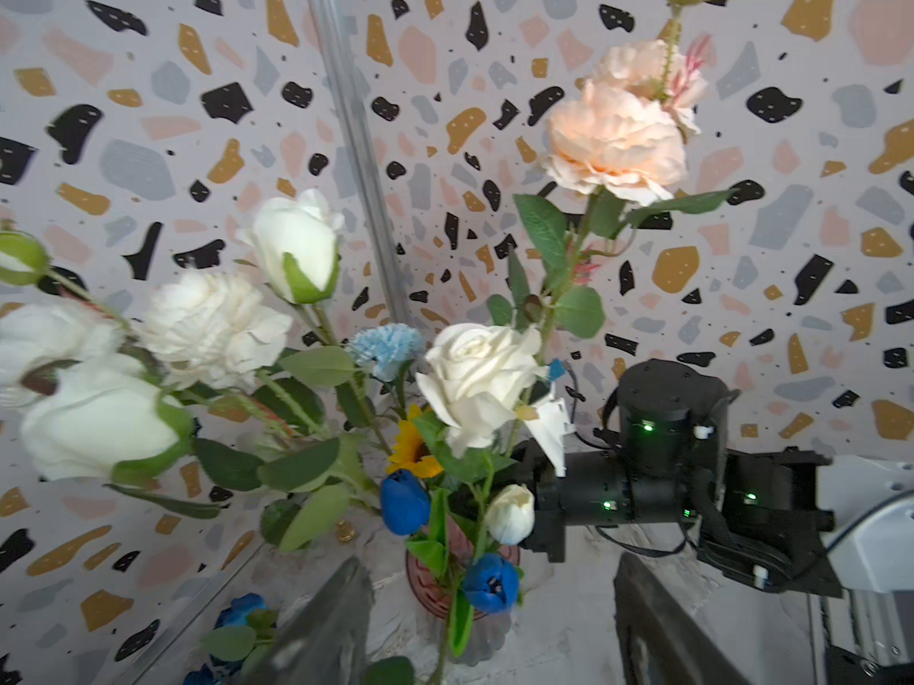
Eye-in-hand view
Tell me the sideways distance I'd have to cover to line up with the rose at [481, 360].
6 mm left
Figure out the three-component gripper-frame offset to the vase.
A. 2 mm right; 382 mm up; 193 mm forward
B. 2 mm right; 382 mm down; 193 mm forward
B
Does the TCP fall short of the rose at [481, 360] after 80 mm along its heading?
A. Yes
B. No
A
